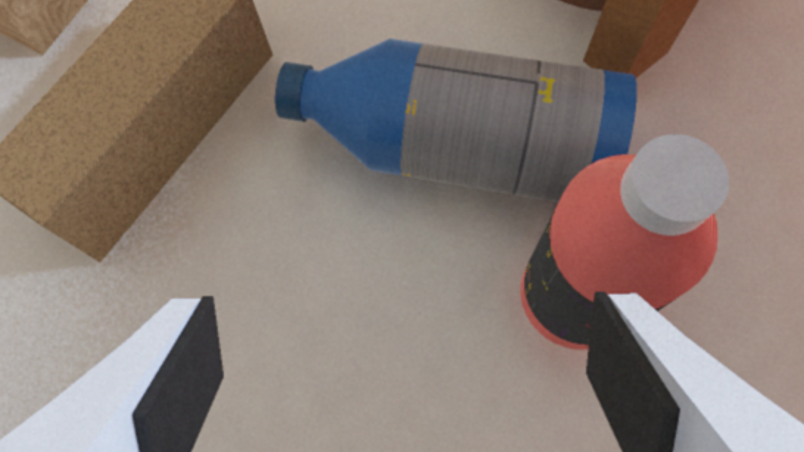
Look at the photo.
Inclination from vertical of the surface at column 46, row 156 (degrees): 90°
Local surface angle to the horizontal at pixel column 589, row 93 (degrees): 9°
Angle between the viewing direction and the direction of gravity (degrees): 20°
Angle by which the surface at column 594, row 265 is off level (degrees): 60°
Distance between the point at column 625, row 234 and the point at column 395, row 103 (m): 0.136 m
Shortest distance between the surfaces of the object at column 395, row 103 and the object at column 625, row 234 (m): 0.007 m
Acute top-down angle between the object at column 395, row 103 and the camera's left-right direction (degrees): 11°
